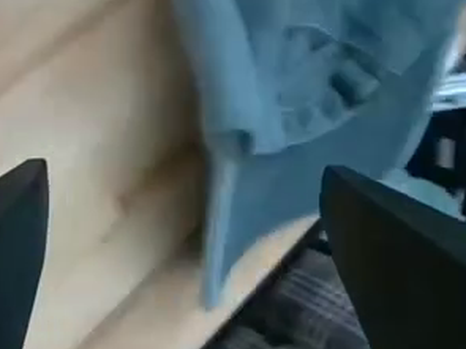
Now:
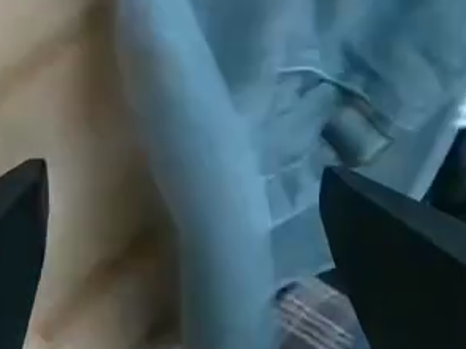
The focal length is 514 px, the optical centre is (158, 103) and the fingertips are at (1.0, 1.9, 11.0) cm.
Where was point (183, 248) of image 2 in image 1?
[212, 168]
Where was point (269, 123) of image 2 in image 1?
[283, 68]
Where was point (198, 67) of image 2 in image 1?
[226, 16]
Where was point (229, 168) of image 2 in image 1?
[246, 105]
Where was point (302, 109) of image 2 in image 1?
[313, 62]
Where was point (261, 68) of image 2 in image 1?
[272, 20]
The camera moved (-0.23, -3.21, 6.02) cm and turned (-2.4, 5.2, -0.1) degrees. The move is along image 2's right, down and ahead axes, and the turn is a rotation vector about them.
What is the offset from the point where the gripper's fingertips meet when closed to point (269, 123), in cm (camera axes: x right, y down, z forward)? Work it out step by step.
Match in image 1: (283, 68)
Lens distortion: small
With the camera's turn undone = (283, 68) rotated by (2.4, -5.2, 0.1) degrees = (235, 47)
Disparity in y = 47 - 123 = -76 px
Pixels from centre = 47 - 103 = -56 px
Depth = (focal length * move down - pixels from centre * move ahead) / disparity = (514 * (-3.21) - (-56) * 6.02) / (-76) = (-1649.94 - (-337.12)) / (-76) = -1312.82 / (-76) = 17.3 cm
Right of the camera = (x - centre x) * depth / focal length = (269 - 158) * 17.3 / 514 = 3.7 cm
Down from the camera = (y - centre y) * depth / focal length = (123 - 103) * 17.3 / 514 = 0.7 cm
From the fingertips = (right, down, depth) - fingertips = (3.7, 0.7, 17.3) - (1.0, 1.9, 11.0) = (2.7, -1.2, 6.3) cm
If I closed now, would that point be between the fingertips? no
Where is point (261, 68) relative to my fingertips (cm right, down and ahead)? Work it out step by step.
Match in image 1: (272, 20)
Lens distortion: small
With the camera's turn undone = (272, 20) rotated by (2.4, -5.2, 0.1) degrees = (225, -1)
Disparity in y = -1 - 68 = -69 px
Pixels from centre = -1 - 103 = -104 px
Depth = (focal length * move down - pixels from centre * move ahead) / disparity = (514 * (-3.21) - (-104) * 6.02) / (-69) = (-1649.94 - (-626.08)) / (-69) = -1023.86 / (-69) = 14.8 cm
Right of the camera = (x - centre x) * depth / focal length = (261 - 158) * 14.8 / 514 = 3.0 cm
Down from the camera = (y - centre y) * depth / focal length = (68 - 103) * 14.8 / 514 = -1.0 cm
From the fingertips = (right, down, depth) - fingertips = (3.0, -1.0, 14.8) - (1.0, 1.9, 11.0) = (2.0, -2.9, 3.8) cm
If I closed now, would that point be between the fingertips? no
